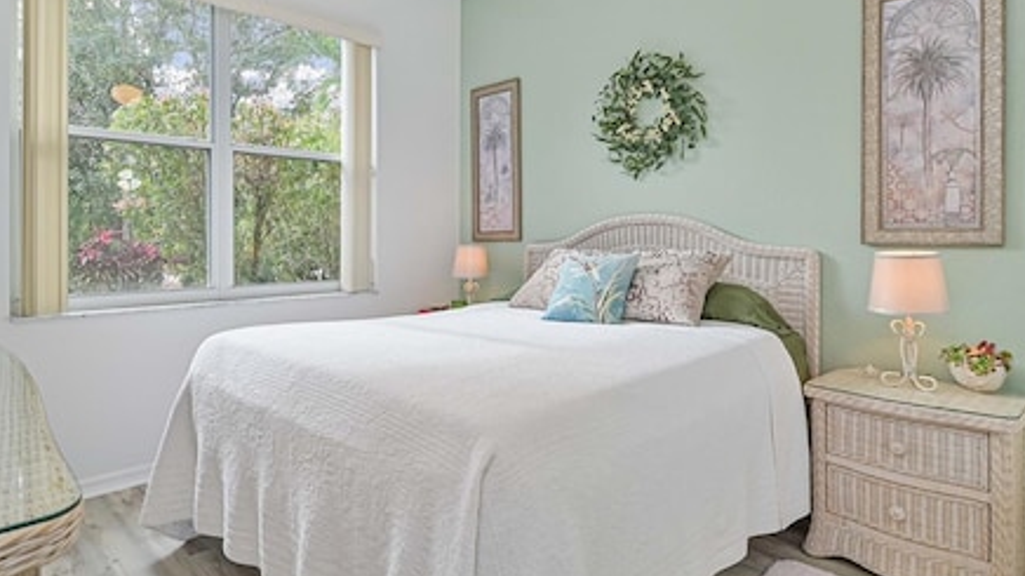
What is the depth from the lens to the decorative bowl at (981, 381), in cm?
218.8
